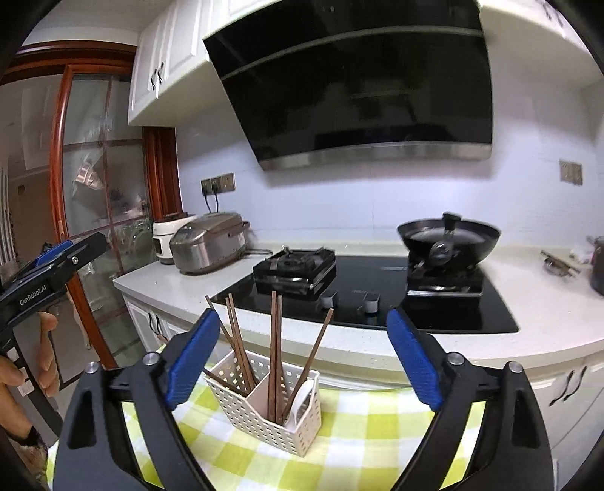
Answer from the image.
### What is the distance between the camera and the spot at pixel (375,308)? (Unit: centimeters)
47.2 centimeters

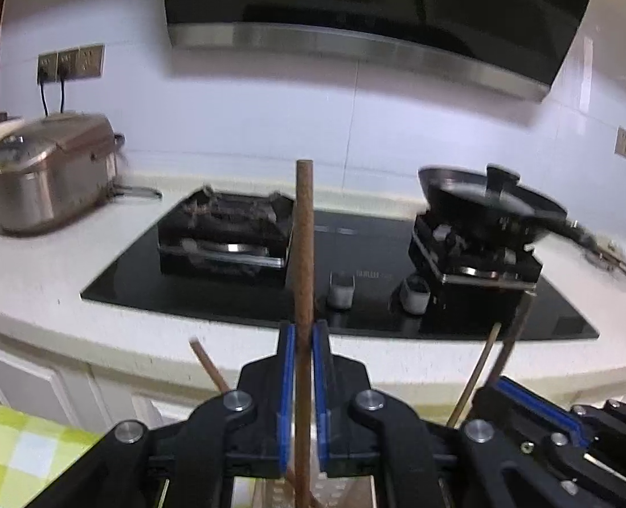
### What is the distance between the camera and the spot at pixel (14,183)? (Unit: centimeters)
46.5 centimeters

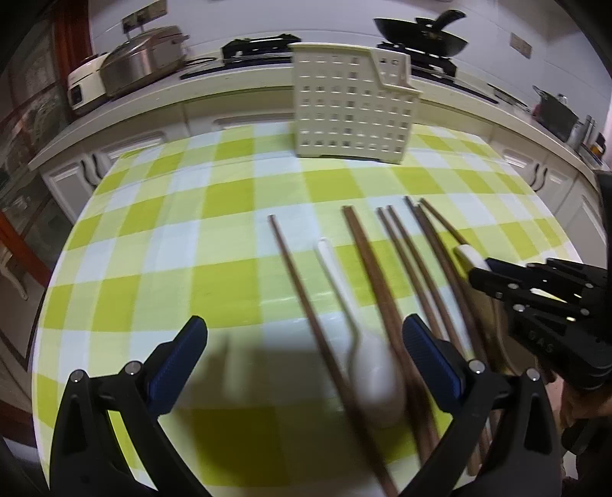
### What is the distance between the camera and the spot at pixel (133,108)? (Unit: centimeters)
34.6 centimeters

